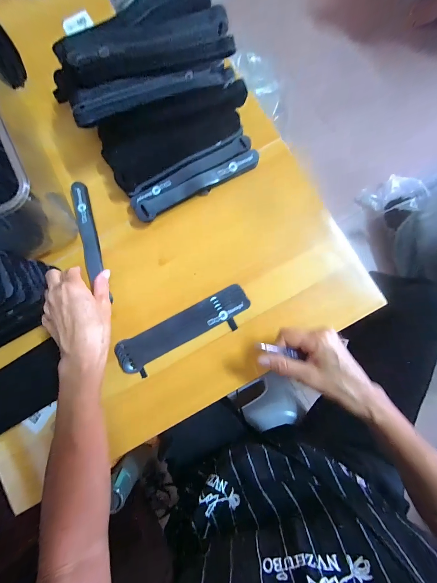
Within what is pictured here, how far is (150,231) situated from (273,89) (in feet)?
2.565

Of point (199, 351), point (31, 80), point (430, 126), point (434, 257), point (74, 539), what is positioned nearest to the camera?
point (74, 539)

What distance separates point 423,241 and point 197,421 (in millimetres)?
805

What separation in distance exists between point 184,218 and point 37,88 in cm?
33.3

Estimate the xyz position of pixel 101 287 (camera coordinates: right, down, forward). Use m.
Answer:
(-0.154, -0.005, 0.337)

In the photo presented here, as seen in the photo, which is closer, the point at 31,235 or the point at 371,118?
the point at 31,235

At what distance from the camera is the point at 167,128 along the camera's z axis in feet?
1.192

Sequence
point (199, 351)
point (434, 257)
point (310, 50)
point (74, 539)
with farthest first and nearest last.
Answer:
point (310, 50) → point (434, 257) → point (199, 351) → point (74, 539)

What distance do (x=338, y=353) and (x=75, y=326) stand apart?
29.1 cm

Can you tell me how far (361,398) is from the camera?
0.267m

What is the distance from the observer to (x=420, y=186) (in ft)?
2.518

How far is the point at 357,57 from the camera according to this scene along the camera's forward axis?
1.122m

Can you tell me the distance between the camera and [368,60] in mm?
1110

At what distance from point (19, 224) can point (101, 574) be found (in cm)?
42.9

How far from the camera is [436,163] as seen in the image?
3.363 ft

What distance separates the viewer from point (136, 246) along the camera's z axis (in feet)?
1.263

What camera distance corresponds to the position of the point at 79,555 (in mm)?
250

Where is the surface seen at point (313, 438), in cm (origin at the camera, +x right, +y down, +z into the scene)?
(16.7, 26.0, 44.8)

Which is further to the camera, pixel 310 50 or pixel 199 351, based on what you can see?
pixel 310 50

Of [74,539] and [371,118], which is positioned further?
[371,118]

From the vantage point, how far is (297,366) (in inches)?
11.25

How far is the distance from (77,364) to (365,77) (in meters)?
1.588

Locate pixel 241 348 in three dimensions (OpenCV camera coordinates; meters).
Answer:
(0.034, 0.082, 0.366)
